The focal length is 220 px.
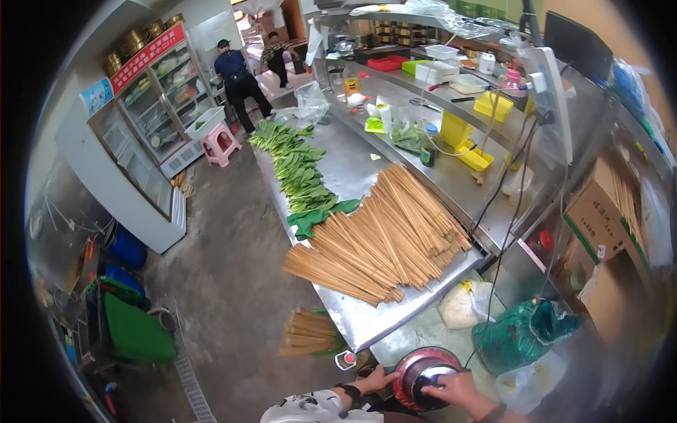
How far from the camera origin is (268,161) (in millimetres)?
1201

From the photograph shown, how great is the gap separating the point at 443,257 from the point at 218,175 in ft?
8.484

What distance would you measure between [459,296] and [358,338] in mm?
396

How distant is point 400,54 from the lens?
3.095ft

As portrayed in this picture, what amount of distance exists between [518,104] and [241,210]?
3.183 metres

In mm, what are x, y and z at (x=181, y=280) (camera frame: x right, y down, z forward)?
(-1707, 639, 1484)

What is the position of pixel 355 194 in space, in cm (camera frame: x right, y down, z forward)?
(-2.2, -8.9, 100.6)

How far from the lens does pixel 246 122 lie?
2629mm

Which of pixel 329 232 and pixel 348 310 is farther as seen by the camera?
pixel 329 232

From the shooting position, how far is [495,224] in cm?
79.9

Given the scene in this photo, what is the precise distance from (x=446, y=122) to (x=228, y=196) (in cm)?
210.5

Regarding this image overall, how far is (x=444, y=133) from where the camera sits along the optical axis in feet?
3.003

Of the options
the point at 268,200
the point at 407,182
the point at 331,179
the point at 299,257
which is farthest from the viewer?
the point at 268,200

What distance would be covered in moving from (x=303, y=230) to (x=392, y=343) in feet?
1.844

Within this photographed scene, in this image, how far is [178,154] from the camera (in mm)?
2104

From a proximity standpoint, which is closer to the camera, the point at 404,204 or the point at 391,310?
the point at 391,310

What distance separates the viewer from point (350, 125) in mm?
1291

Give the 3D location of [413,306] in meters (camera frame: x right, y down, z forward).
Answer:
(0.184, 0.316, 0.681)

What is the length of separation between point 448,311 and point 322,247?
546 mm

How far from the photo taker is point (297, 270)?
2.591ft

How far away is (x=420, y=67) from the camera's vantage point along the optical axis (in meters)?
0.728

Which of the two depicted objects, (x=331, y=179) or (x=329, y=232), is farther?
(x=331, y=179)

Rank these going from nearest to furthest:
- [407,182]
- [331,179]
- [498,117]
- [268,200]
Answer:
1. [498,117]
2. [407,182]
3. [331,179]
4. [268,200]
